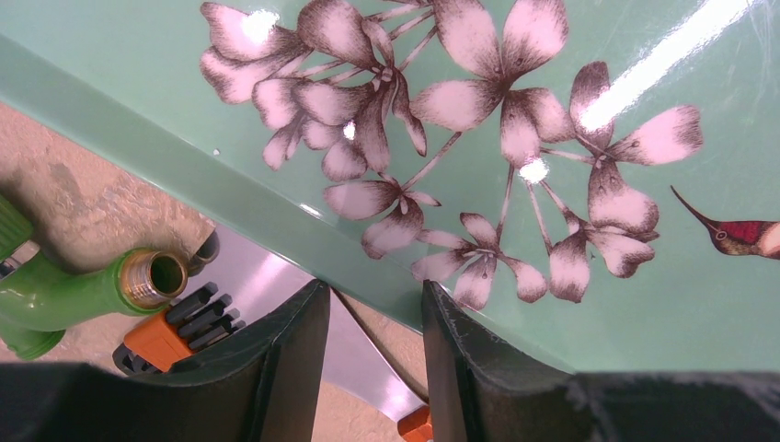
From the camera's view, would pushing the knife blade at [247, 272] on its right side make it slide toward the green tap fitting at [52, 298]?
yes
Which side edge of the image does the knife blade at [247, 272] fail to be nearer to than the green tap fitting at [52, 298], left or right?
left
